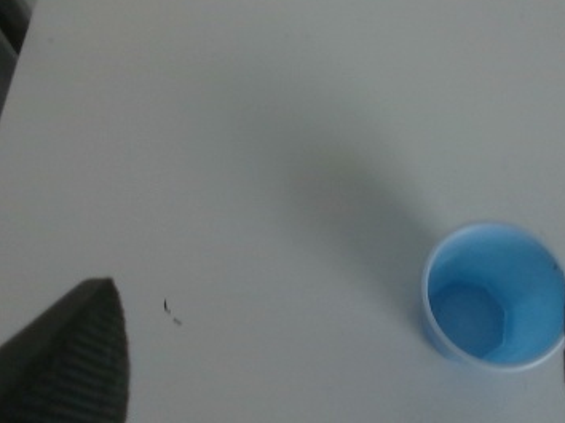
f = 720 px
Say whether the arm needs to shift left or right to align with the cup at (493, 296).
right
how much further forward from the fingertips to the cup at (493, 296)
246 mm
